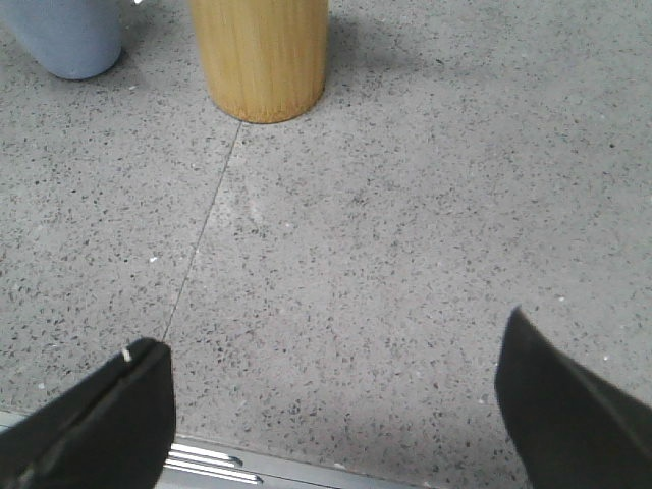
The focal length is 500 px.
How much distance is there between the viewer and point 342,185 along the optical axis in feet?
0.996

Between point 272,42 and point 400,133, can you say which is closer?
point 272,42

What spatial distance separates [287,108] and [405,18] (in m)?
0.136

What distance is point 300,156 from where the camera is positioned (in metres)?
0.314

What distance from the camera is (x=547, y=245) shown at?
0.935ft

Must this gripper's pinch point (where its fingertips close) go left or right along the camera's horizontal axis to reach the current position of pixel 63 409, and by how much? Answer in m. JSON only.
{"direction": "left", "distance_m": 0.045}

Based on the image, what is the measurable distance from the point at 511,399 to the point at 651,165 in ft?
0.908

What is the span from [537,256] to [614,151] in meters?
0.101

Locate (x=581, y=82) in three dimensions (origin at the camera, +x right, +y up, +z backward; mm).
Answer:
(180, 105, -353)

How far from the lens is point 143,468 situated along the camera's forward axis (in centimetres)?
10.1

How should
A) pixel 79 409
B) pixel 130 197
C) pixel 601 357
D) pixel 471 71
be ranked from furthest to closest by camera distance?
pixel 471 71 > pixel 130 197 > pixel 601 357 > pixel 79 409

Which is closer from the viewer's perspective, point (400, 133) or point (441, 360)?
point (441, 360)

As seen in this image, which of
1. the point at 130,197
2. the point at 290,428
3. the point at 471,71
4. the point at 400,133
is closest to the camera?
the point at 290,428

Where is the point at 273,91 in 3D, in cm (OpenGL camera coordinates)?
(-3.0, 8.5, -30.3)

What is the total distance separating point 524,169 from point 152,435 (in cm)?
27.4

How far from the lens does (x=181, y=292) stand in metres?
0.267

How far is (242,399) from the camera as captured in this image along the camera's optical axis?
9.42 inches

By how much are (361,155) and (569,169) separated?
0.129m

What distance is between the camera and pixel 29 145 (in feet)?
1.033

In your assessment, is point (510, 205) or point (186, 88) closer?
point (510, 205)

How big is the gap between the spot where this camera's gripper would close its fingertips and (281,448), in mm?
132

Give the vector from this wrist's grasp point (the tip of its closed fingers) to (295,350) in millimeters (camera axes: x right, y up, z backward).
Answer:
(-16, -27, -135)

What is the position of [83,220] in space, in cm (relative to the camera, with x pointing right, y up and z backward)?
(-13.7, 0.7, -28.8)

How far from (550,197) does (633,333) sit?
0.287 feet

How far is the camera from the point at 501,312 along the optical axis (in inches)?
10.40

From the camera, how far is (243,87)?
0.301m

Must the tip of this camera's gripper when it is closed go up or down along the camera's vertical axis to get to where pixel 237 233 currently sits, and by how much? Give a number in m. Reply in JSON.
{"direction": "up", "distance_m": 0.031}
